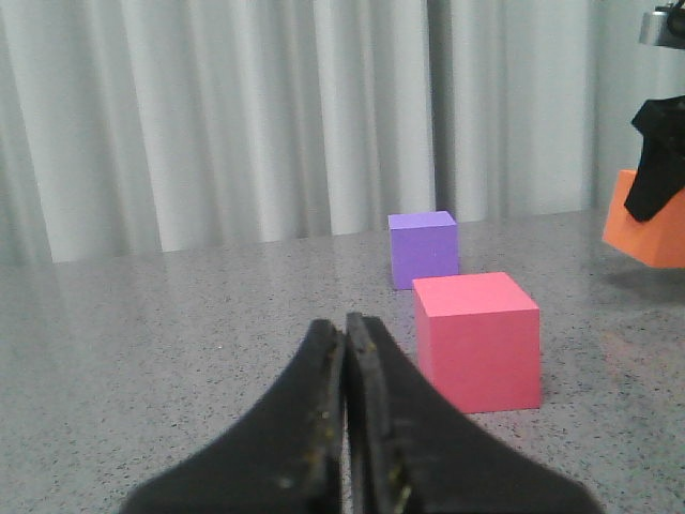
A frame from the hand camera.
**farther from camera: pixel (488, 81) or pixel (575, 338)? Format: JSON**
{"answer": "pixel (488, 81)"}

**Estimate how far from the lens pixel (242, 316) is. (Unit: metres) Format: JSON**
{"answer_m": 0.465}

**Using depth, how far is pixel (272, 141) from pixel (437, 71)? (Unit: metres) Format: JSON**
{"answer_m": 0.239}

